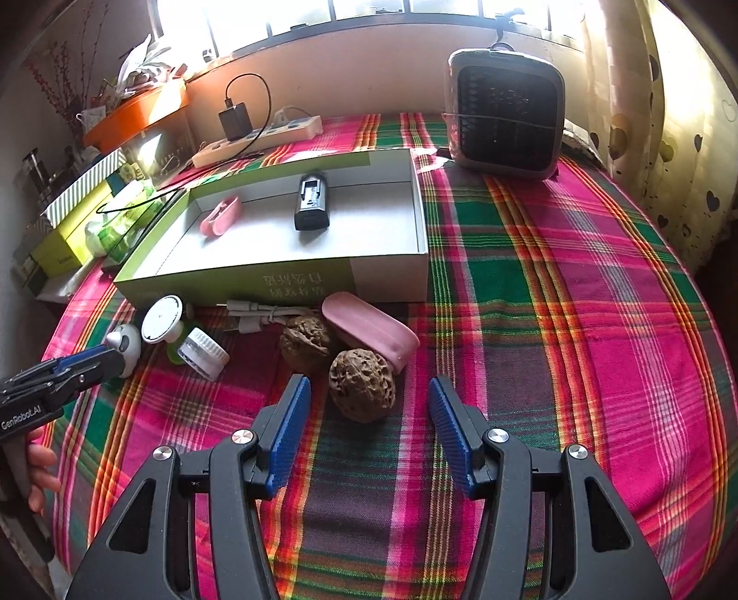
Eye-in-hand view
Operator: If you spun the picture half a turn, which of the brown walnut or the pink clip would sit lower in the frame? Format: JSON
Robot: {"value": "the pink clip"}
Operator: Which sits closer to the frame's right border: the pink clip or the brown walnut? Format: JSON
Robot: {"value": "the brown walnut"}
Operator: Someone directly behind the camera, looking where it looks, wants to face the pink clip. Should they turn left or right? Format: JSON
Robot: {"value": "left"}
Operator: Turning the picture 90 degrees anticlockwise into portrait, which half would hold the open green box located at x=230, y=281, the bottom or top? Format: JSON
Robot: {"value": "bottom"}
